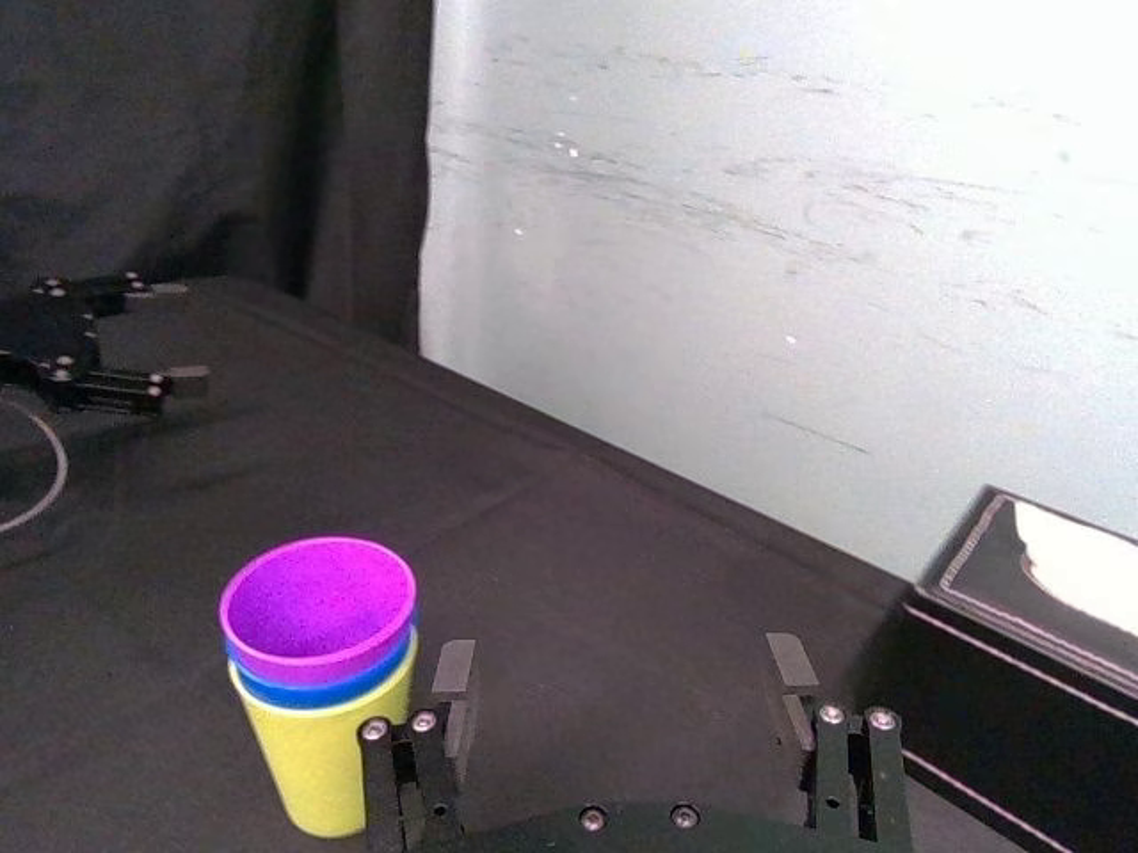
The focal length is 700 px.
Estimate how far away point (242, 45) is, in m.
0.739
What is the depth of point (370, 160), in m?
0.867
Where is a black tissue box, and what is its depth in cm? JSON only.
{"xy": [1014, 685], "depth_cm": 27.4}
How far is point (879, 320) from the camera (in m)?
0.658
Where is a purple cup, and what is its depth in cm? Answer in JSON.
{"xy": [317, 608], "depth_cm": 27.3}
